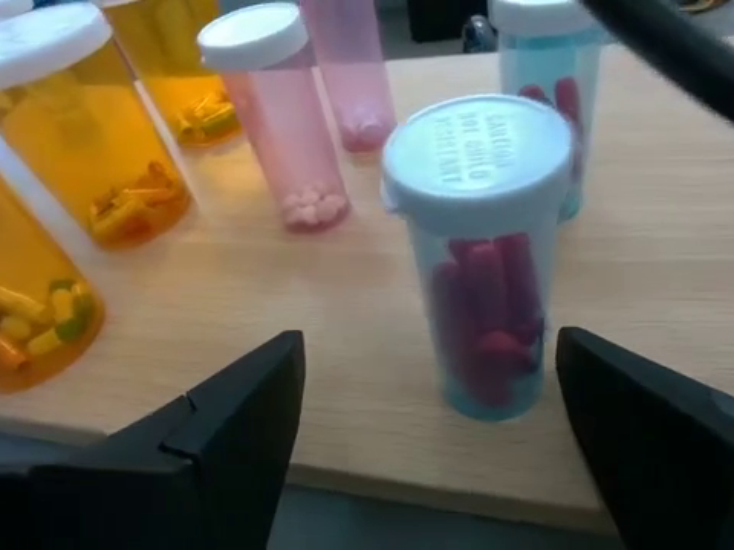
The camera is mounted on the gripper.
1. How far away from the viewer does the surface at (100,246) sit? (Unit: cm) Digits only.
18
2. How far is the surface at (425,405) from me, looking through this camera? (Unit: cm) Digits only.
11
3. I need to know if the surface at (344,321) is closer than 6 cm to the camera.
Nope.
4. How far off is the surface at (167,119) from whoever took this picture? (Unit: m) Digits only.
0.21
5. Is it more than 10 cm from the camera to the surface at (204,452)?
Nope.
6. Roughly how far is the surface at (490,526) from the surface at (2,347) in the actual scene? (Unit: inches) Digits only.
5
